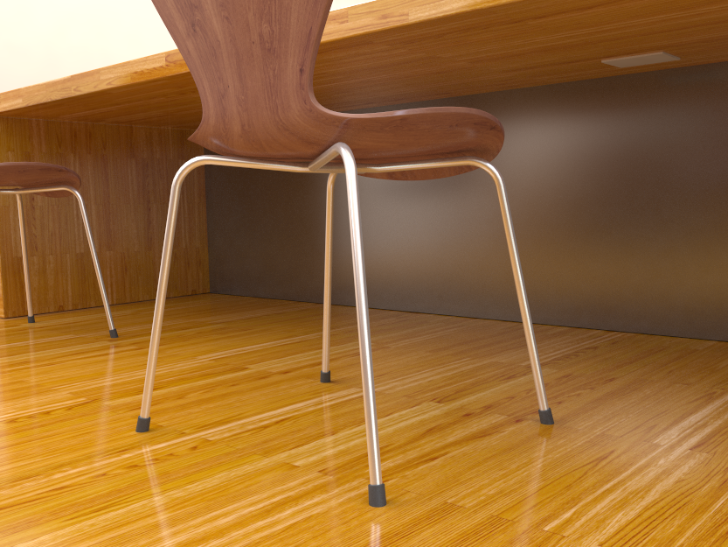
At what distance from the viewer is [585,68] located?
161 centimetres

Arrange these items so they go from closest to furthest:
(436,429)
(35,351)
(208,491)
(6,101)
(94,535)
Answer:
(94,535)
(208,491)
(436,429)
(35,351)
(6,101)

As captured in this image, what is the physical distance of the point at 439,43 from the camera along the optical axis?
1.31 meters

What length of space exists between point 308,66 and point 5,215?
1.60 meters

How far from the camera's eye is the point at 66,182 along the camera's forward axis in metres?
1.78

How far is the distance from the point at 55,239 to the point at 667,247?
1.64 m

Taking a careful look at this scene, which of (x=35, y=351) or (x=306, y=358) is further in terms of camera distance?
(x=35, y=351)

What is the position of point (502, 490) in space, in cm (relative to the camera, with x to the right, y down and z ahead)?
(14, 22, 80)

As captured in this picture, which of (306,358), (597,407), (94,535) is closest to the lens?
(94,535)

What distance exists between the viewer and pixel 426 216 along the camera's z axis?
2.06 meters

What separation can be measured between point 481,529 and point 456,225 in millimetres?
1353

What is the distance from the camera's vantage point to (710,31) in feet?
4.20

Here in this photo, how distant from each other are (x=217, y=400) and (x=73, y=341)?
0.70 meters

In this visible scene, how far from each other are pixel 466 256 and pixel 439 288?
0.12m

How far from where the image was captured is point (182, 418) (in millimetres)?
1088

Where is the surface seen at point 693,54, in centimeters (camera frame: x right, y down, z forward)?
(61, -41, 148)

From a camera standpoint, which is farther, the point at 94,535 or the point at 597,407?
the point at 597,407

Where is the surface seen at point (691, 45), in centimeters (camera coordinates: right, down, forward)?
(57, -40, 139)

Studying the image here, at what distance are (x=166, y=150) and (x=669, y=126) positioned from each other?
5.10 ft

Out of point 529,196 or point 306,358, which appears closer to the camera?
point 306,358

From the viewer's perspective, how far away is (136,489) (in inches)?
32.0

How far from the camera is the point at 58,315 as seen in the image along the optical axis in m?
2.18

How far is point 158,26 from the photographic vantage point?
3156mm
